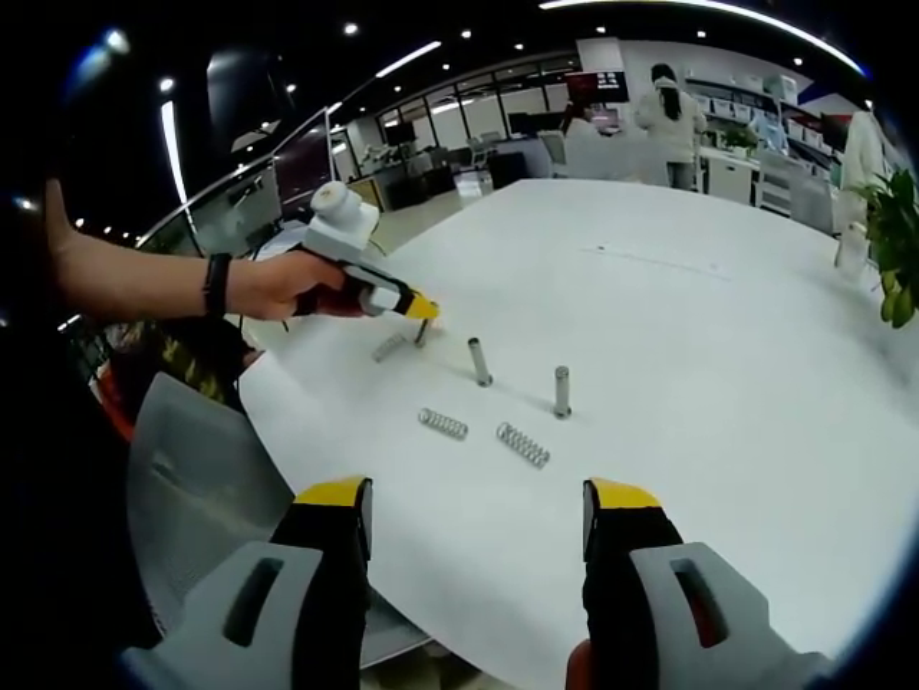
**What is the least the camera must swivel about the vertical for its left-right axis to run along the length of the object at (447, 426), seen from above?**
35°.

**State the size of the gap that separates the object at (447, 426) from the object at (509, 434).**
1.2 inches.

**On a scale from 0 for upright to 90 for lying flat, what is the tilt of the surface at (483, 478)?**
90°.

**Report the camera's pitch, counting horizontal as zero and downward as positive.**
38°.

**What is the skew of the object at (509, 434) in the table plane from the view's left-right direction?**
51°.

